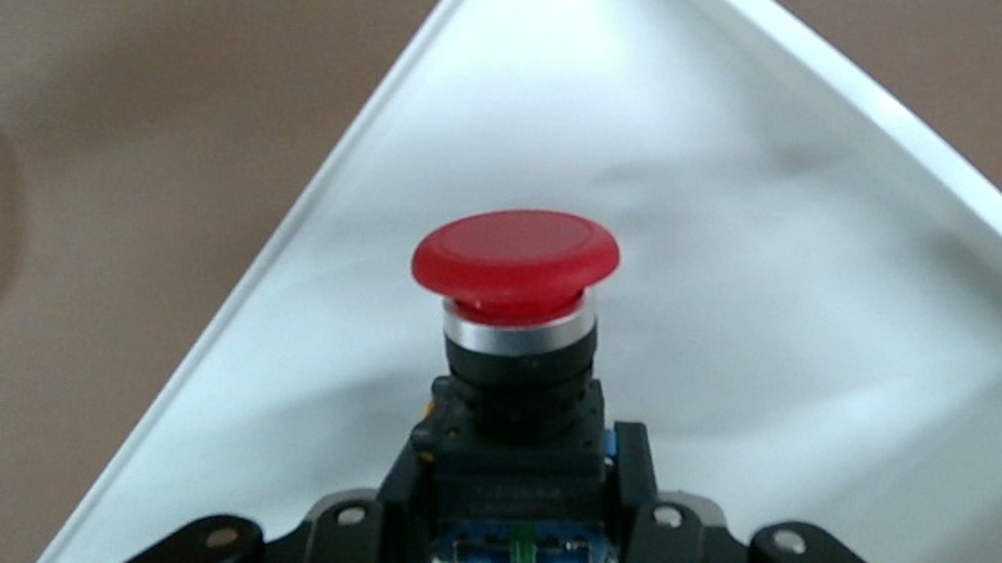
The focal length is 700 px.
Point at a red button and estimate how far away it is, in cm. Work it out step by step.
Position in the image: (517, 267)
Edges: (412, 268), (616, 268)
Span in pixels = 616 - 412 = 204 px
Real span: about 3.9 cm
Depth = focal length * real span / span in pixels = 700 * 3.9 / 204 = 13.4 cm
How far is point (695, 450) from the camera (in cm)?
24.5
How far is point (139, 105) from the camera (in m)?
0.32
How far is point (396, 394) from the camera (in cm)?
20.8
